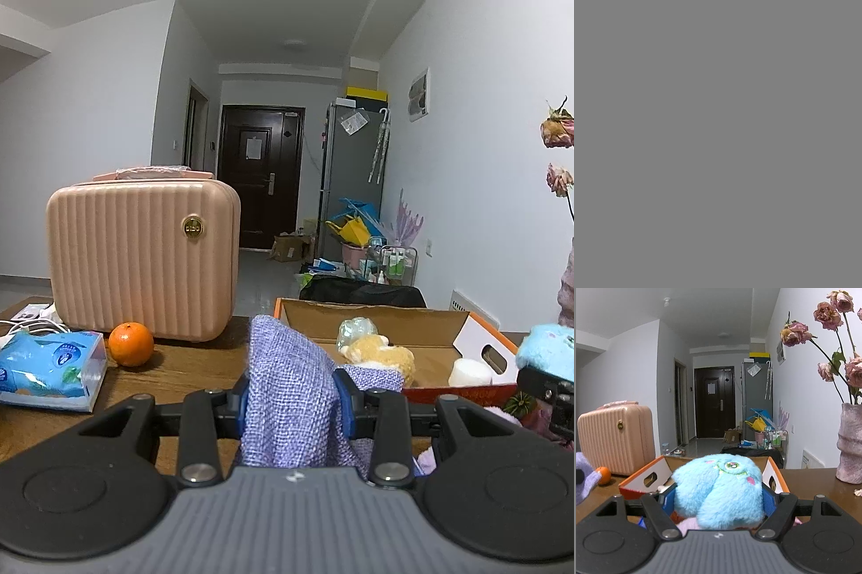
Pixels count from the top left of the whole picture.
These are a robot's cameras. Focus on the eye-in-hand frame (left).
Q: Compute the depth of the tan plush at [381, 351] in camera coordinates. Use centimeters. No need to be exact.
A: 38 cm
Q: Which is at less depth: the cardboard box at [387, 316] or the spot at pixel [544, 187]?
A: The cardboard box at [387, 316]
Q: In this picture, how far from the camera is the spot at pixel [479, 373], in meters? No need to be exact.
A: 0.37 m
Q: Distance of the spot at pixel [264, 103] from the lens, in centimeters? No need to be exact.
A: 412 cm
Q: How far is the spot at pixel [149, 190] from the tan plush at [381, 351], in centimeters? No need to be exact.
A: 36 cm
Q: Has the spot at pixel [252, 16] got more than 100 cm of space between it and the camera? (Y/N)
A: Y
